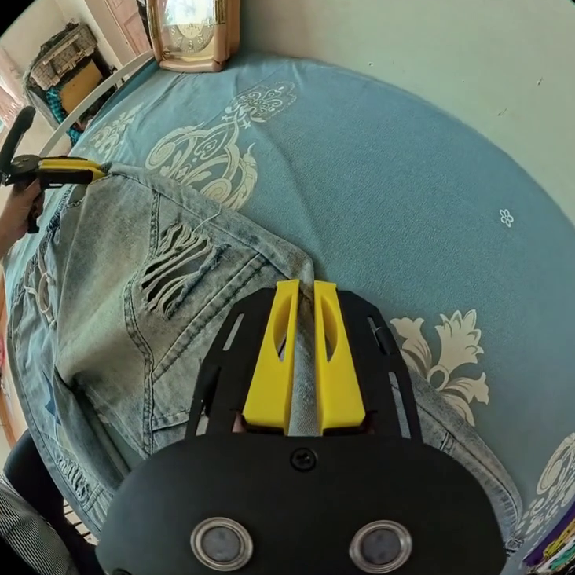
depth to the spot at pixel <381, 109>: 198 millimetres
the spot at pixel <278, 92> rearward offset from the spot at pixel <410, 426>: 179 millimetres
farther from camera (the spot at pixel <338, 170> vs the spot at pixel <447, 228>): the spot at pixel <338, 170>
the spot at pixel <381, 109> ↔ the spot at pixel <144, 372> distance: 386 millimetres
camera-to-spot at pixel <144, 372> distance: 179 millimetres
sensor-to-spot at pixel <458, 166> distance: 165 millimetres
